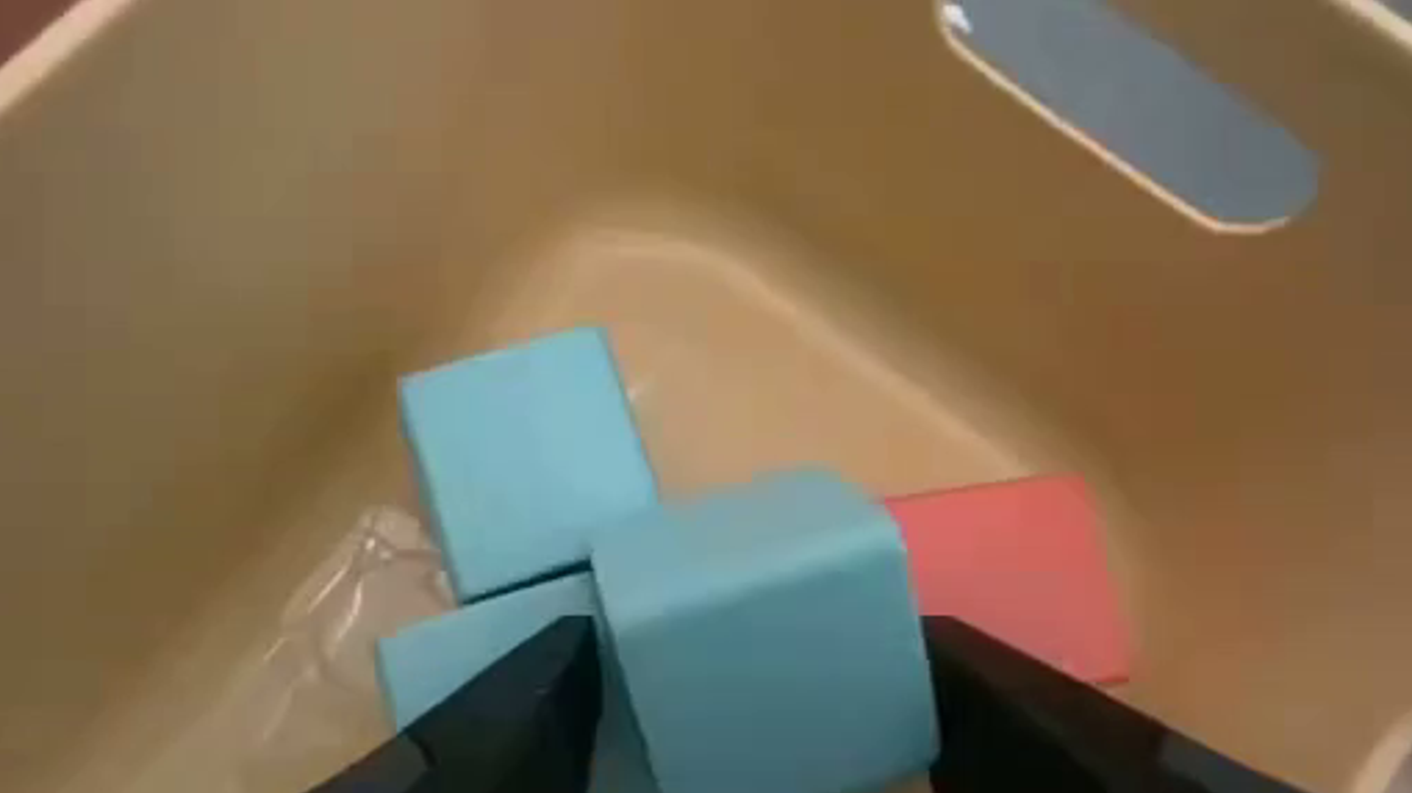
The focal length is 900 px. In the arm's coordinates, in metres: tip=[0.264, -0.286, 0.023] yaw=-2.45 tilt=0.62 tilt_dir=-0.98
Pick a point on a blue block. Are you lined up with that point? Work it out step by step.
Blue block: at (761, 652)
Going straight down, the gripper lands at: (755, 651)
Gap right in the image ≈ -0.003 m
Gap up in the image ≈ -0.002 m
Image right, in the arm's axes = (cos(yaw), sin(yaw)) = (cos(-2.45), sin(-2.45)) = (-0.770, -0.638)
Image up, in the arm's axes = (-sin(yaw), cos(yaw)) = (0.638, -0.770)
Move = gap right × image right + gap up × image up = -0.003 × (-0.770, -0.638) + (-0.002) × (0.638, -0.770) = (0.001, 0.003) m
Goal = tip + move = (0.264, -0.286) + (0.001, 0.003) = (0.265, -0.283) m
Length of the move = √(0.001² + 0.003²) = 0.003 m
Lined up (within 0.02 m)? 0.003 < 0.02, so yes
